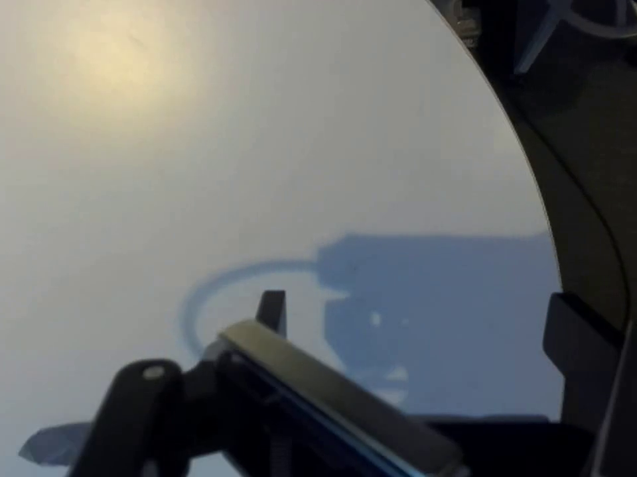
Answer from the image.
Point (91,218) lies at roughly 0.347 m from the camera.
In this image, the depth of point (501,133) is roughly 0.362 m.
Point (145,184) has a depth from the camera of 0.347 m.
Point (488,244) lies at roughly 0.384 m from the camera.
Point (306,362) lies at roughly 0.101 m from the camera.
The distance between the camera and point (624,161) comes out to 1.428 m.
